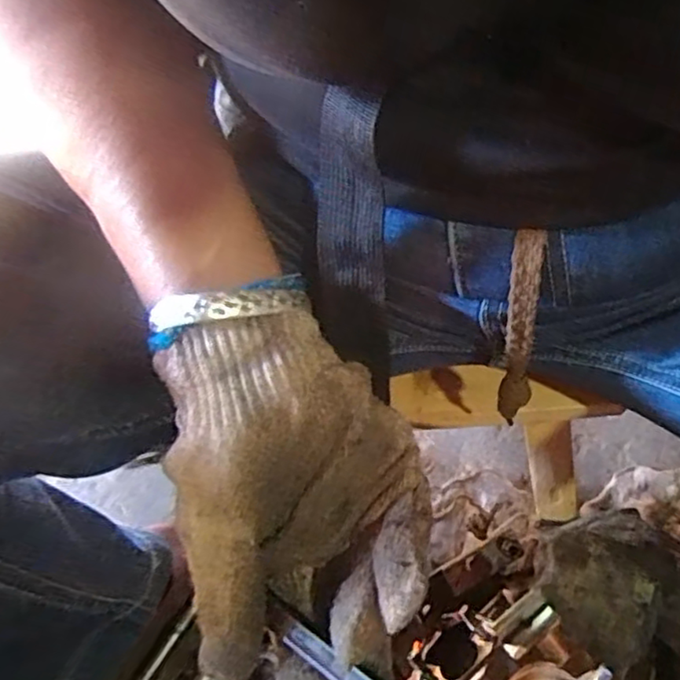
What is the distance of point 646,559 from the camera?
48.1 centimetres

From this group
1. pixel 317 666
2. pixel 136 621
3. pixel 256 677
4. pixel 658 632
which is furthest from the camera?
pixel 256 677

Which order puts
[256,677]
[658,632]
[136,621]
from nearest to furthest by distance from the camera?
[658,632], [136,621], [256,677]

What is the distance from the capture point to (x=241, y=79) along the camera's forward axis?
27.6 centimetres

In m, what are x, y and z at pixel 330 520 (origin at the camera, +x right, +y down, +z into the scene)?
(-0.001, 0.079, 0.295)

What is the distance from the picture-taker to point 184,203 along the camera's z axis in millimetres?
282

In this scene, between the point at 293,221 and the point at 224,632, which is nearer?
the point at 224,632

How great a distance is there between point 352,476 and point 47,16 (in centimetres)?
22.3

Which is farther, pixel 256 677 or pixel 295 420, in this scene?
pixel 256 677

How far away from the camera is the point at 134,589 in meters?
0.516

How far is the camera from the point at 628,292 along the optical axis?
0.269m

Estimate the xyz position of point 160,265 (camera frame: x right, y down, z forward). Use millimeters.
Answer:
(-69, -32, 282)

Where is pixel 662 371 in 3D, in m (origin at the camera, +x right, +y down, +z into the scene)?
(0.166, 0.016, 0.298)

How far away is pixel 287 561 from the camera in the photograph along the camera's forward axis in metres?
0.300

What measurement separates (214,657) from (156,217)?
7.05 inches

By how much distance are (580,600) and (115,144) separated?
1.431 ft

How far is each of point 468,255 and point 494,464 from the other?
41.7cm

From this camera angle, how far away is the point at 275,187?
31.2cm

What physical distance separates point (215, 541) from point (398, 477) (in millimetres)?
78

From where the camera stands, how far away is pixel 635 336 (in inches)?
11.77

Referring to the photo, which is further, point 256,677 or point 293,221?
point 256,677

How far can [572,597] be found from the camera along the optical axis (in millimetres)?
471

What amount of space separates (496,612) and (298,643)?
150 mm
